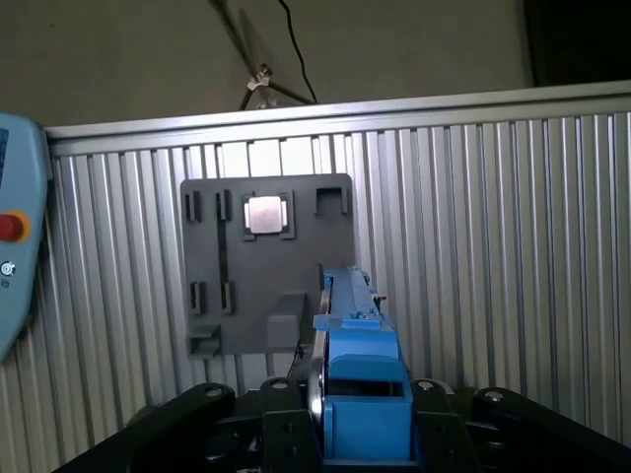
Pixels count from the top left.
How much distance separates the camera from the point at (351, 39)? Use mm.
Roughly 1238 millimeters.

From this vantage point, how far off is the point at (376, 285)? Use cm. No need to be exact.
Roughly 48 centimeters.

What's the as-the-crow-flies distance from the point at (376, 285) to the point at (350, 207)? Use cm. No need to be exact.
Roughly 10 centimeters.

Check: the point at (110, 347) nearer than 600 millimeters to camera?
Yes.

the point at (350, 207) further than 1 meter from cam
No.

